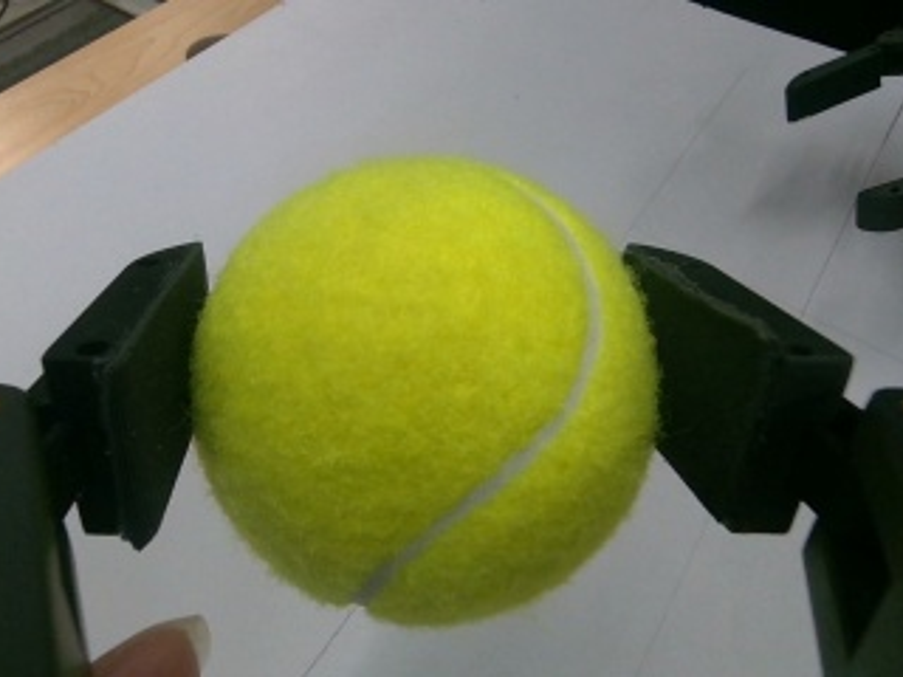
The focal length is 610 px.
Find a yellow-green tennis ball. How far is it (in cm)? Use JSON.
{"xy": [424, 345], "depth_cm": 7.7}
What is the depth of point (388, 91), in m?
0.39
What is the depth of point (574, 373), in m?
0.08
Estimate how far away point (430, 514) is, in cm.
7.8
